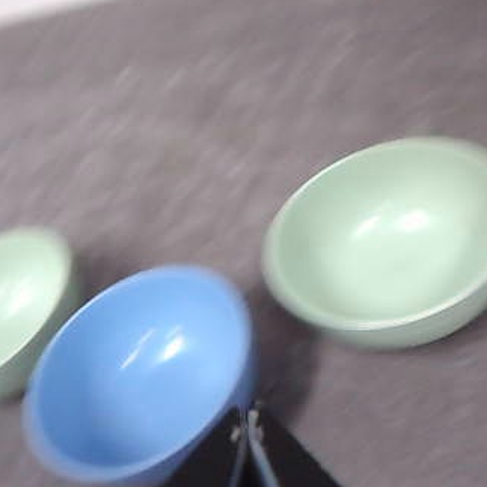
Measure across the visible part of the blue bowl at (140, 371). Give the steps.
Physical size ≈ 13.9 cm
Edge pixels: (42, 462), (238, 292)
Size in the image = √((238 - 42)² + (462 - 292)²) = 259 px
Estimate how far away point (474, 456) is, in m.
0.33
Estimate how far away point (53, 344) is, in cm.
41.9
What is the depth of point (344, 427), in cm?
36.4
